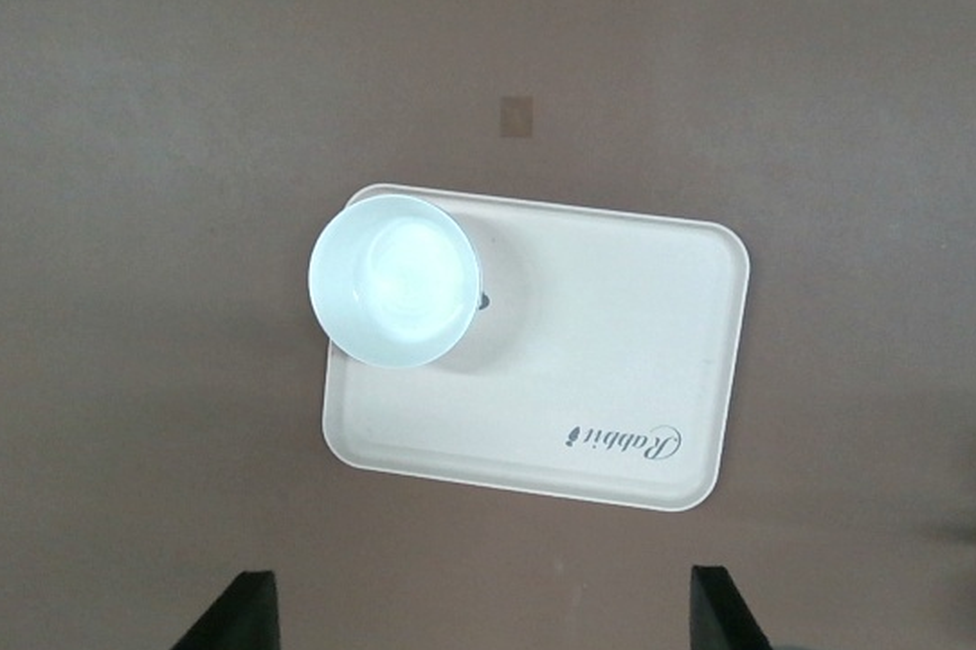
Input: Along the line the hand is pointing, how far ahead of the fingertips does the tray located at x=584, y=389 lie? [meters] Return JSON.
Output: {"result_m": 0.366}
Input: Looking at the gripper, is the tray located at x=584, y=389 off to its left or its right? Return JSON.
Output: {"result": "right"}
